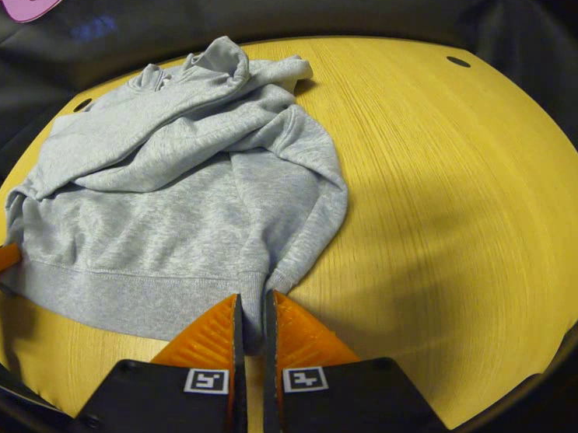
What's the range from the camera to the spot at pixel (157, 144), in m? 0.192 m
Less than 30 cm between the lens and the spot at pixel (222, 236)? yep
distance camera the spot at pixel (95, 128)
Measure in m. 0.238 m
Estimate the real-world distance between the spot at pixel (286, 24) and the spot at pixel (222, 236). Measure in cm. 51.0 cm
